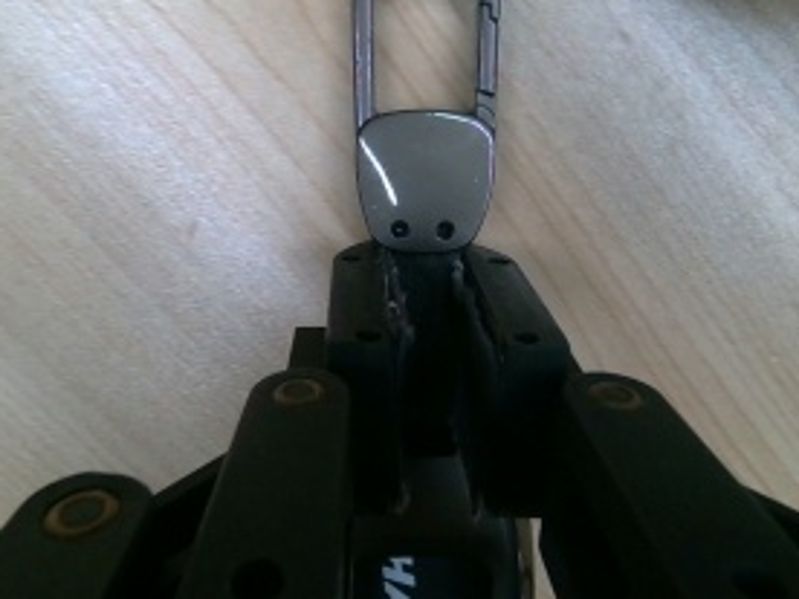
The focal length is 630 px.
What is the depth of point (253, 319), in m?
0.112
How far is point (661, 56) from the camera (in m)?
0.097
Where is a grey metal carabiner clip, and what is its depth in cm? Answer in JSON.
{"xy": [424, 166], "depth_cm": 8.3}
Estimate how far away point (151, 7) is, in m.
0.097
